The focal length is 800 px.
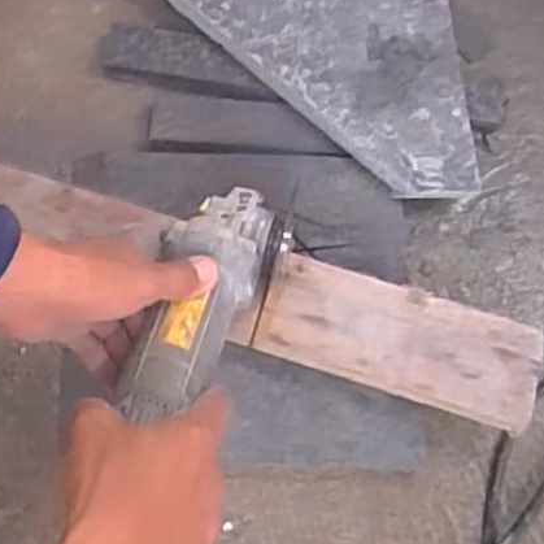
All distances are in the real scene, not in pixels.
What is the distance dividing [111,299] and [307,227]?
0.245m

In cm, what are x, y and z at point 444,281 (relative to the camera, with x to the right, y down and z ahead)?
(14.2, 0.7, 71.2)

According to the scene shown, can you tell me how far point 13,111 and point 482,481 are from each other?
49.9cm

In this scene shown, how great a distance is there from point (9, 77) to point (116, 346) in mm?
308

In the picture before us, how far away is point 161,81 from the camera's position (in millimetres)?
720

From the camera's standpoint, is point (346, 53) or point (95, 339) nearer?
point (95, 339)

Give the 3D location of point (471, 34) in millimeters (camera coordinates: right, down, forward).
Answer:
(184, -224, 793)

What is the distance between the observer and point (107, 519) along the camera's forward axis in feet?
1.308

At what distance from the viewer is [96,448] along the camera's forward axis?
43.1cm

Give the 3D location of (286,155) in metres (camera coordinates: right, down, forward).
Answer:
(0.010, -0.101, 0.703)

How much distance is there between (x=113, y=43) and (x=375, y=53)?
0.234 m

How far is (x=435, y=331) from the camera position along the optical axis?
639 millimetres

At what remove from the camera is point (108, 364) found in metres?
0.558

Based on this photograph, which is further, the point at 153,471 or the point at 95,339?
the point at 95,339

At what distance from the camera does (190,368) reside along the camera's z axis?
1.690 ft

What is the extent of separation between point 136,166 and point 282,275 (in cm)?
16.3

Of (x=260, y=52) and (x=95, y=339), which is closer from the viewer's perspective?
(x=95, y=339)

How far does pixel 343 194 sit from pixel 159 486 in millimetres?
347

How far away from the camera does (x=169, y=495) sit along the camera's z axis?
0.430 m

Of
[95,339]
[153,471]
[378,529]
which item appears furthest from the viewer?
[378,529]

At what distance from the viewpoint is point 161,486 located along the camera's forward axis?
0.428 metres

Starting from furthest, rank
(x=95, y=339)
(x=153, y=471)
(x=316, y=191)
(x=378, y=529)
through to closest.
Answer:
(x=316, y=191)
(x=378, y=529)
(x=95, y=339)
(x=153, y=471)

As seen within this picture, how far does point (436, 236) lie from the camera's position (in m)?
0.723
